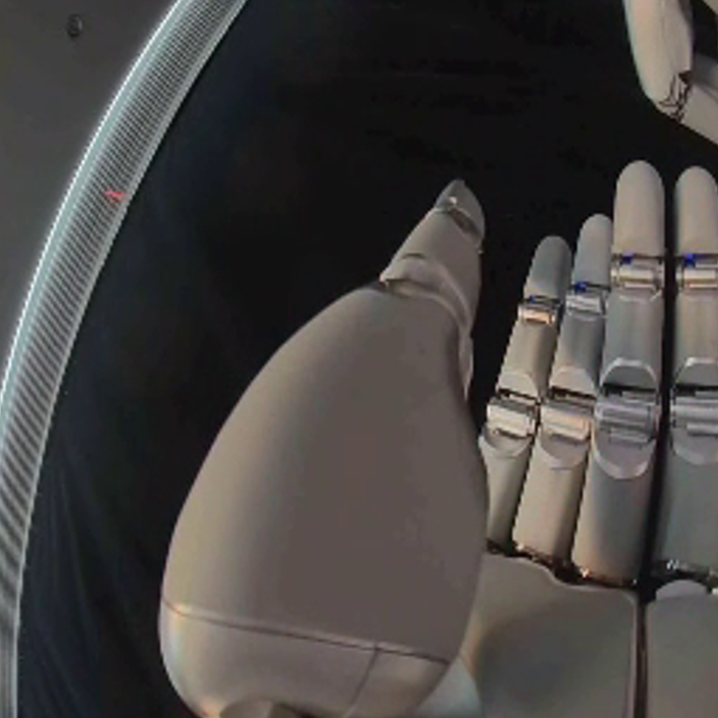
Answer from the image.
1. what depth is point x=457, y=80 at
It's 27 in away.
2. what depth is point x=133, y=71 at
It's 38 in away.
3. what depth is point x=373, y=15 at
It's 33 in away.
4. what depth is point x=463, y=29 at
It's 28 in away.
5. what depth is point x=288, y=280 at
It's 30 in away.
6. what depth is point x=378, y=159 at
It's 29 in away.
